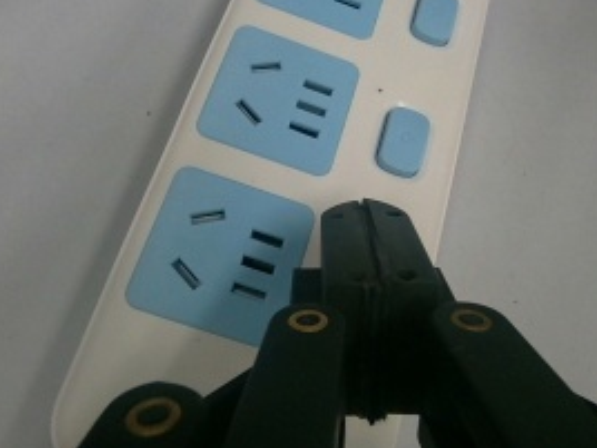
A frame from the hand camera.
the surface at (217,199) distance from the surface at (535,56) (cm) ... 13.4
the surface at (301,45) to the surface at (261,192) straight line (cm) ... 4.2
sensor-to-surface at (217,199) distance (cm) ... 11.3
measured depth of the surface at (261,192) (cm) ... 11.5
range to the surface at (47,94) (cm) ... 14.5
